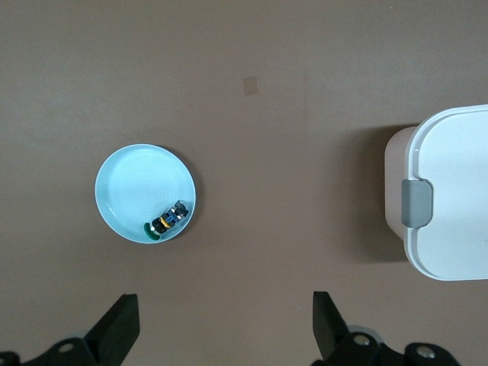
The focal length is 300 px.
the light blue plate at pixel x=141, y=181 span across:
18.3 centimeters.
